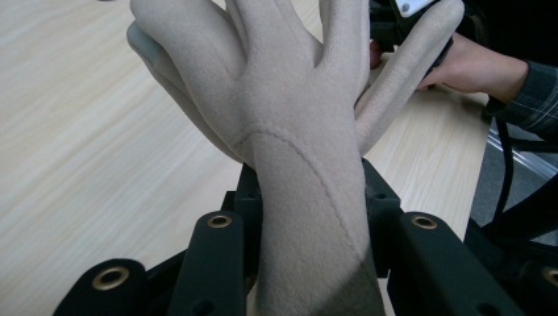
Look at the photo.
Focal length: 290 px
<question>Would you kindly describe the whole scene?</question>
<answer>A light beige glove with a curved seam fills the middle of the view, with black gripper parts on either side of it. Beneath it is a pale table with a wood-grain look. At the upper right, a person's hand and a dark patterned sleeve can be seen near some dark equipment.</answer>
<question>how far apart the surface at (342,157) and the glove near (296,124)</question>
<answer>0.017 m</answer>
<question>Range to the surface at (334,134)?</question>
<answer>0.086 m</answer>
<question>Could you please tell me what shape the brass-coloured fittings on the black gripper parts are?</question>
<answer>Round, like rings</answer>
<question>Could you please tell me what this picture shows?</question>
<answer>A pale beige glove is held up close to the camera between black gripper parts, above a light wood-grain table with a person's hand in the background.</answer>
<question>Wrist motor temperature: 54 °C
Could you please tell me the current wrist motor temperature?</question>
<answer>54 °C</answer>
